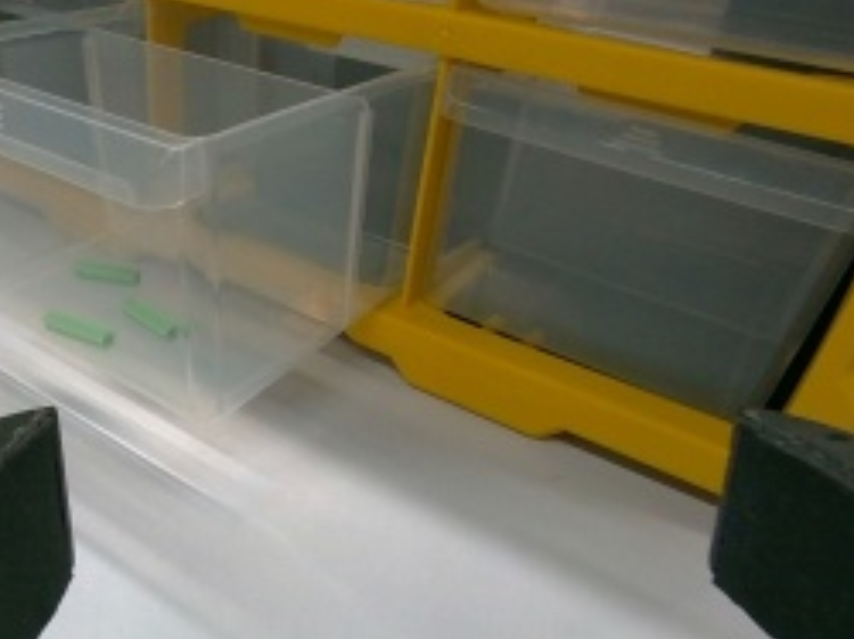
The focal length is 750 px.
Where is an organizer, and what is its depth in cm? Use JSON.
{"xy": [497, 360], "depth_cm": 24.0}
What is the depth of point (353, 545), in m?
0.202
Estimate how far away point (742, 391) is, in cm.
21.5
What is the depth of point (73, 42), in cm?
25.0
